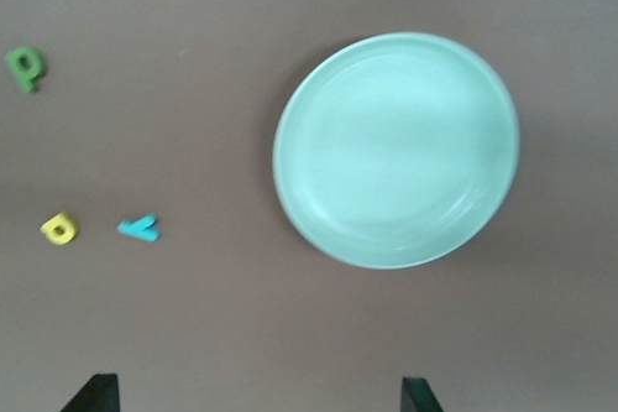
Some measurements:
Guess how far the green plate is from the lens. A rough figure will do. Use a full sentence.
The distance from the camera to the green plate is 41cm.

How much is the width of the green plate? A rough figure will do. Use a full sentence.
Measured across, the green plate comes to 20cm.

